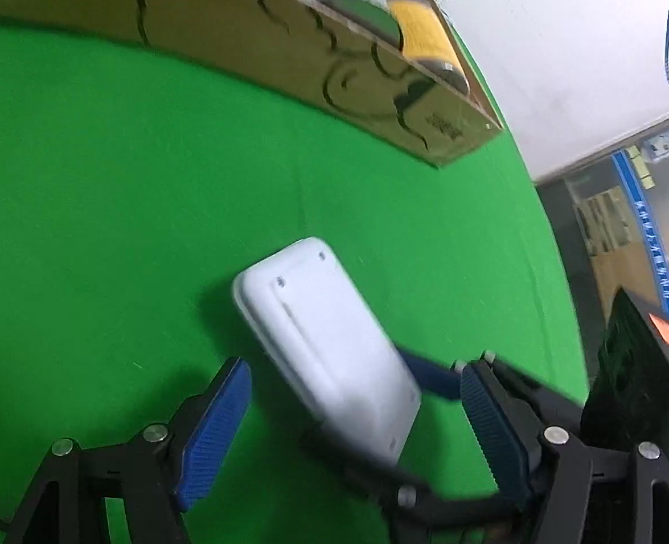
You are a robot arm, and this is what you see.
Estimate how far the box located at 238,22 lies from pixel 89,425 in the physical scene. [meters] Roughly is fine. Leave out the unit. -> 0.19
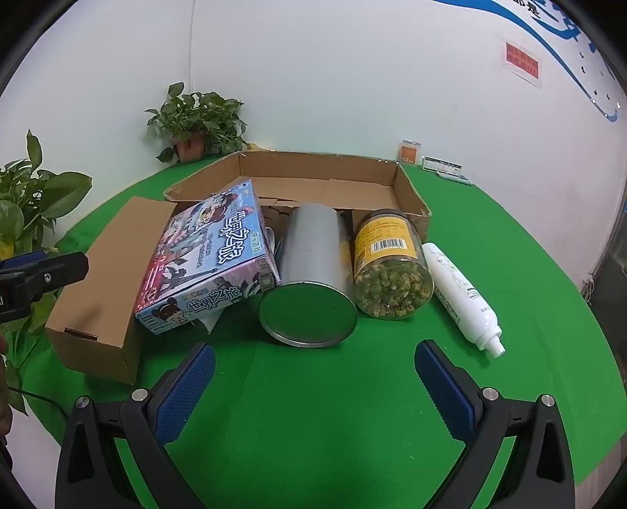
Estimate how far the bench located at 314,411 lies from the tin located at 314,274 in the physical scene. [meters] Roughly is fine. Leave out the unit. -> 0.11
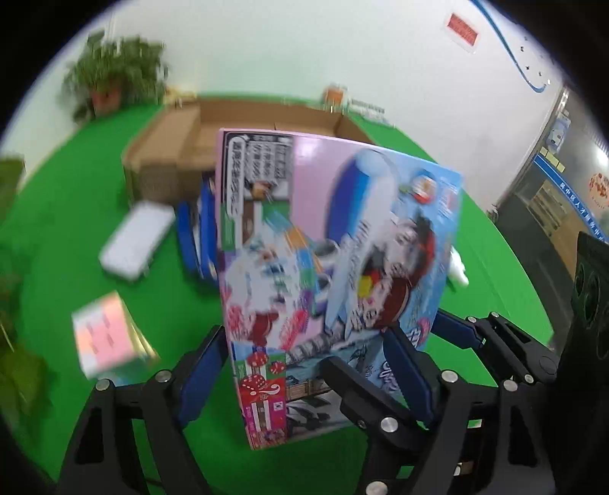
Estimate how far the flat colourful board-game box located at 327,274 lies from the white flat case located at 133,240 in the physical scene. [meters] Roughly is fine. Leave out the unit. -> 0.26
